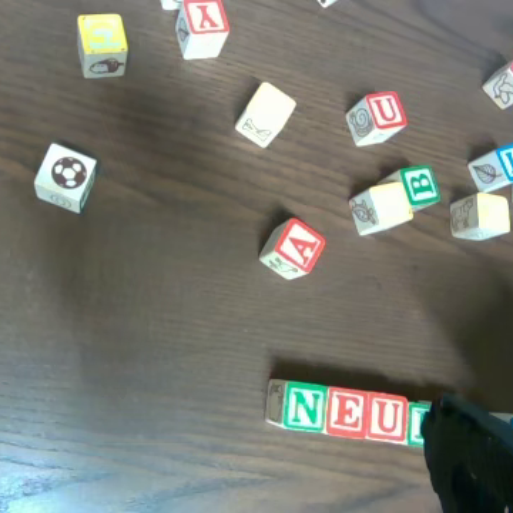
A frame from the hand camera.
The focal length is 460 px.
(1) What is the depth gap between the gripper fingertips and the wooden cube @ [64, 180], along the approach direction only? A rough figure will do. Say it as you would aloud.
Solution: Eight inches.
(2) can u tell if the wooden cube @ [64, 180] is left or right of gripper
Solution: Left.
